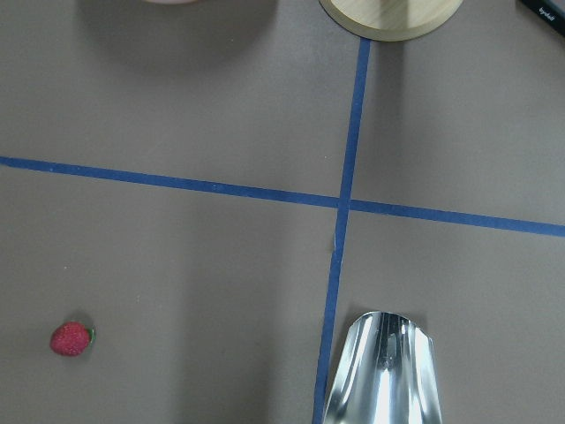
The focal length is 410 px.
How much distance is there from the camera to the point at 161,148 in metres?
0.395

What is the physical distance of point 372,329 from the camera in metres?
0.360

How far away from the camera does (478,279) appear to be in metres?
0.366

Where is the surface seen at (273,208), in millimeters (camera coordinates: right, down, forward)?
(-10, -2, 383)

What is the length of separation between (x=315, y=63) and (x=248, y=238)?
0.179 meters

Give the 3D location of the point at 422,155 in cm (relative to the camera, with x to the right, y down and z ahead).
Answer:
(12.8, -5.1, 37.7)

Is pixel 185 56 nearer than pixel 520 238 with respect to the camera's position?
No

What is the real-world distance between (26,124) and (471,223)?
439 mm

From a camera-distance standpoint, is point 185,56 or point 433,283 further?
point 185,56

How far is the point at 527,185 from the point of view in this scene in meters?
0.368

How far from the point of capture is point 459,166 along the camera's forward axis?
1.226ft

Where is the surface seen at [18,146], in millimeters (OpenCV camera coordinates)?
(-264, -64, 405)

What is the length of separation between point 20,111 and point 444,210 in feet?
1.388

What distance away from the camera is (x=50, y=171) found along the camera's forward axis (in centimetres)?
40.1

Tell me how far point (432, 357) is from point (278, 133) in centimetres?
24.3

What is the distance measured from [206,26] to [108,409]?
0.377 meters

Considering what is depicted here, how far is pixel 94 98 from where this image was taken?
15.87 inches

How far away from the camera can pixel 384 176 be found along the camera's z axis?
378 mm

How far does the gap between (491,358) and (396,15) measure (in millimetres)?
321

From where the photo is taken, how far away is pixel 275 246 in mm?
381
